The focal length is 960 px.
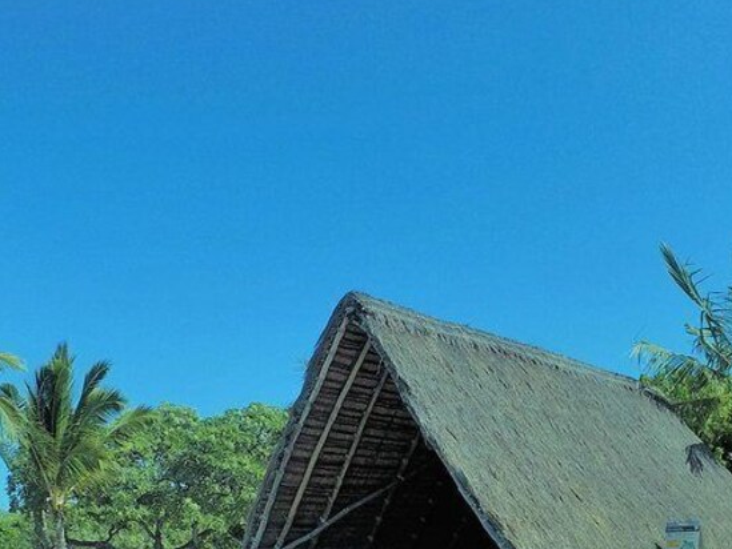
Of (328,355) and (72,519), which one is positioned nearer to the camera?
(328,355)

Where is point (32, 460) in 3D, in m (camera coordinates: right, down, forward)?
(-7.50, 4.20, 21.99)

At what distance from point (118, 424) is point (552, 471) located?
13.1 m

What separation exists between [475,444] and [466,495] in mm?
1145

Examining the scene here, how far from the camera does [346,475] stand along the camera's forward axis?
46.7 feet

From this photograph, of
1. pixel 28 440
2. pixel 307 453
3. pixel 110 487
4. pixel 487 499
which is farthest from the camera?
pixel 110 487

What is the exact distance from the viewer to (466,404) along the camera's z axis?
41.0ft

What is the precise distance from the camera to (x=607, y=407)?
17.5m

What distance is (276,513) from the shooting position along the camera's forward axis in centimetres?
1332

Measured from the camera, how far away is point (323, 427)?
1302 cm

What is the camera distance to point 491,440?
1218 cm

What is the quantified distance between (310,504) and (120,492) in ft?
50.4

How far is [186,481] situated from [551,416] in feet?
52.9

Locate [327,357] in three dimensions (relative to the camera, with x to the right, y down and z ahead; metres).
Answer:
(-0.48, 1.05, 12.07)

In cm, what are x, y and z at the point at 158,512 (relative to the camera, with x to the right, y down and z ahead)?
(-602, 691, 2809)

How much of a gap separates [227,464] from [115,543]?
5620 millimetres

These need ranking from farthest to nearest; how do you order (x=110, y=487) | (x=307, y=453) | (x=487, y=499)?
(x=110, y=487) → (x=307, y=453) → (x=487, y=499)

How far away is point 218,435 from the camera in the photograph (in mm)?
28219

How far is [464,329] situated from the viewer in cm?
1501

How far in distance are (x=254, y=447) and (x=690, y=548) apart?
17159mm

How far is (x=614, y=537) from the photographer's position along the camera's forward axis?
12.7 metres

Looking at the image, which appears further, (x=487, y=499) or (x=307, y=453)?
(x=307, y=453)

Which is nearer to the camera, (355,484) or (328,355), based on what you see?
(328,355)
